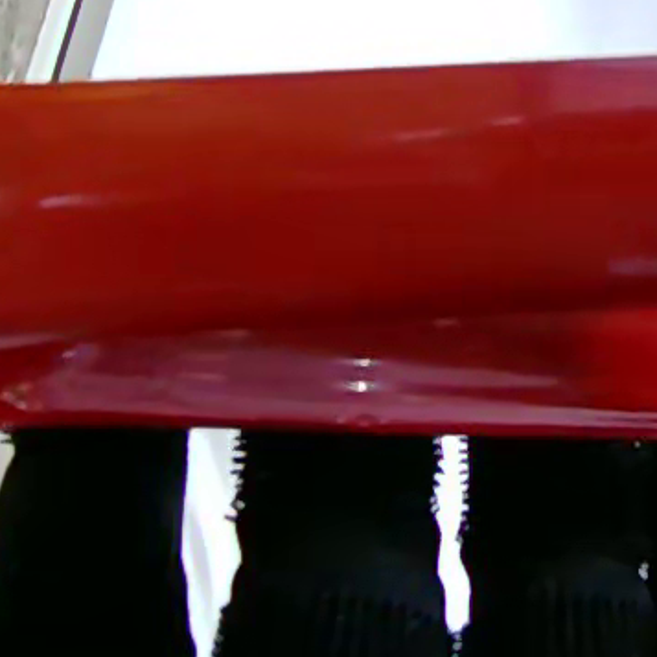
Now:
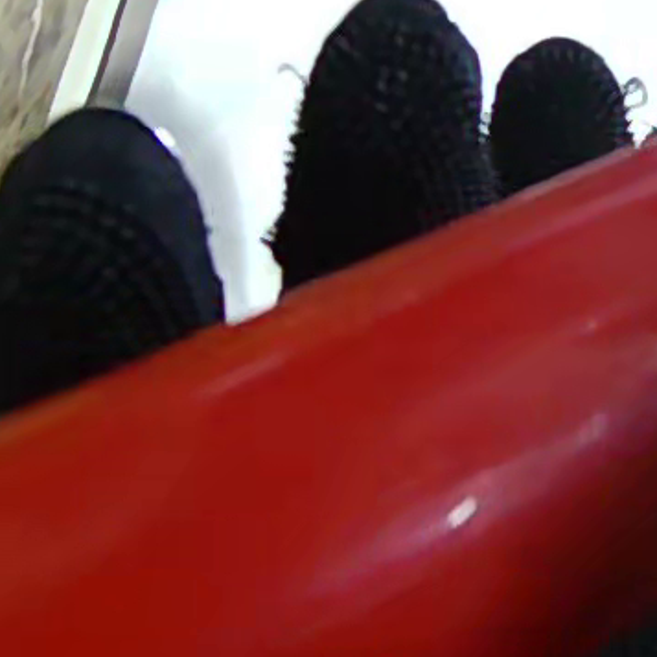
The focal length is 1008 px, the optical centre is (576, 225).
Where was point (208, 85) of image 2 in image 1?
hidden
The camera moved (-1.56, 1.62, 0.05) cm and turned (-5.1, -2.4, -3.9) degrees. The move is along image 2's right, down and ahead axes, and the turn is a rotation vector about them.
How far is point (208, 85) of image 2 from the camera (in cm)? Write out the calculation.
In image 1: hidden, so can't triangulate
Depth by eye ~ 59.5 cm
